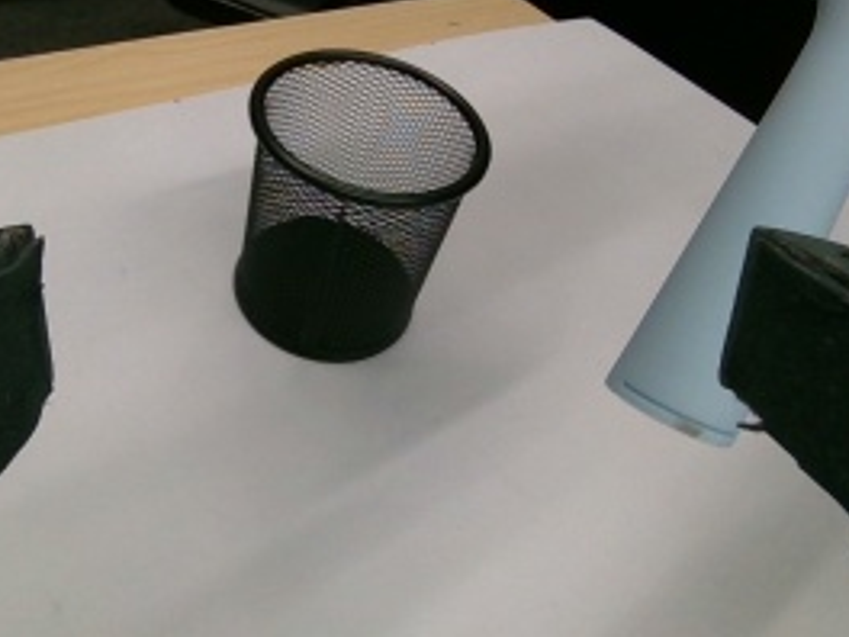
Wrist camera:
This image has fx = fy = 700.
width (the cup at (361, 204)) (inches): 2.9
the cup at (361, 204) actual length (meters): 0.130
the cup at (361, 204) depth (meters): 0.230
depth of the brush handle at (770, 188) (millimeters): 152
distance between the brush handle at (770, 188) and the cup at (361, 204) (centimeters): 11.7
